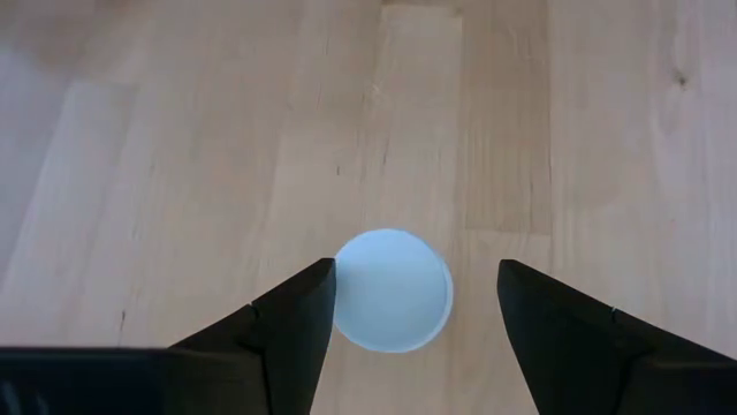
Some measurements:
In camera coordinates, the spot at pixel (x=400, y=234) has a depth of 0.110 m.
From the viewpoint of this photo, the spot at pixel (x=519, y=297) is 0.089 m away.
In this image, the depth of the spot at pixel (x=694, y=150) is roughly 0.177 m.
In this image, the depth of the spot at pixel (x=242, y=288) is roughly 0.181 m.
The depth of the spot at pixel (x=74, y=76) is 0.221 m.
The spot at pixel (x=694, y=150) lies at a distance from the spot at pixel (x=74, y=76) of about 0.340 m.
The distance from the camera to the spot at pixel (x=699, y=47) comes out to 0.189 m.
Seen from the camera, the spot at pixel (x=481, y=395) lies at a depth of 0.160 m.
